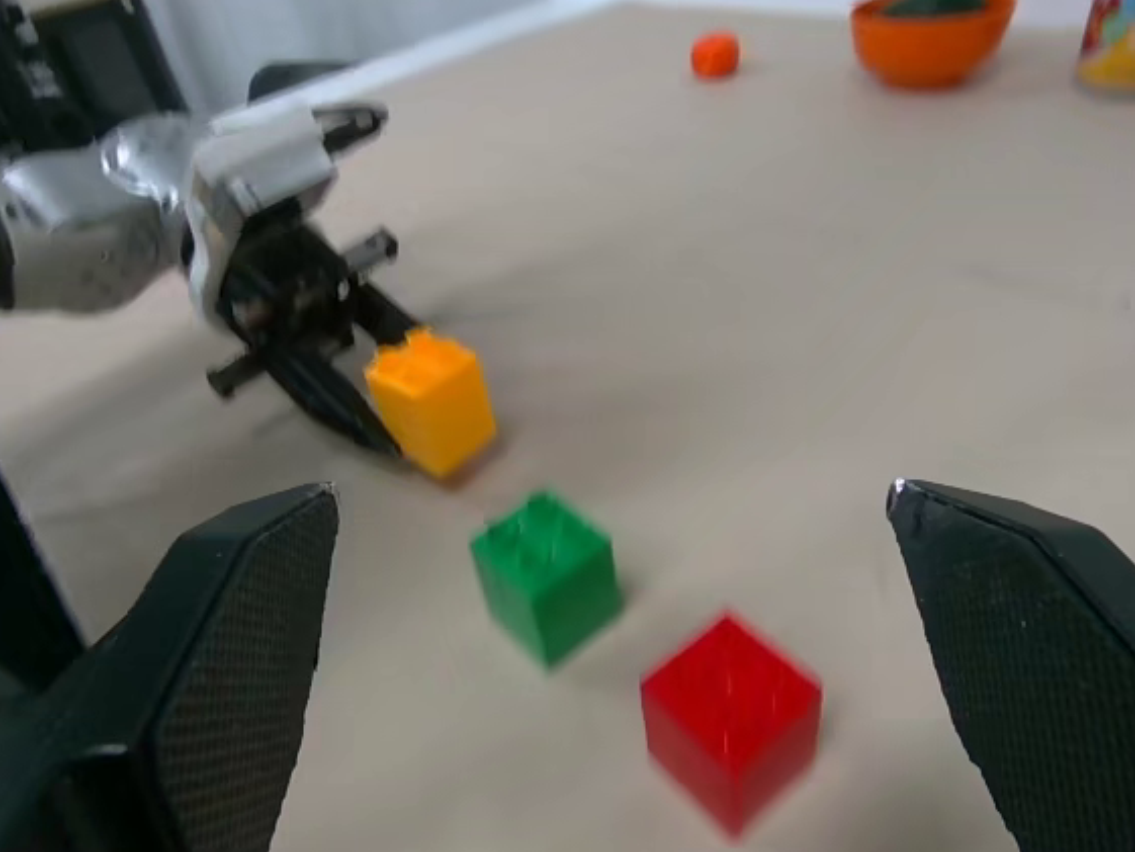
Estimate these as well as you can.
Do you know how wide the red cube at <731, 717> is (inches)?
I'd estimate 1.6 inches.

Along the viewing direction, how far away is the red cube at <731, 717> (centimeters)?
Depth: 17.4 centimeters.

